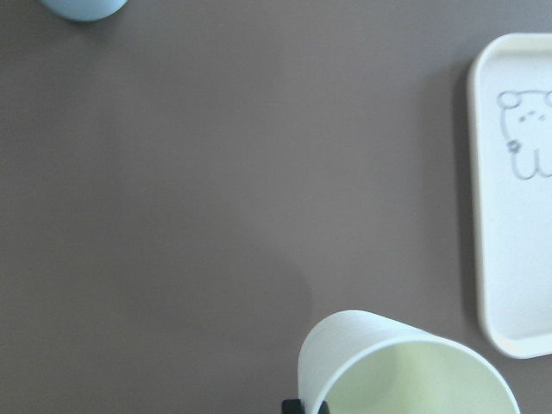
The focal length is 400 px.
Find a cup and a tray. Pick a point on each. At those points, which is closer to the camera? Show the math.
Cup: pixel (83, 13), depth ~ 22.7 cm
Tray: pixel (511, 73), depth ~ 29.2 cm
Comparison: 22.7 < 29.2
Closer: cup
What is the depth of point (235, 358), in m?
0.252
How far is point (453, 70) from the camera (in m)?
0.284
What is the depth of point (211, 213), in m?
0.251
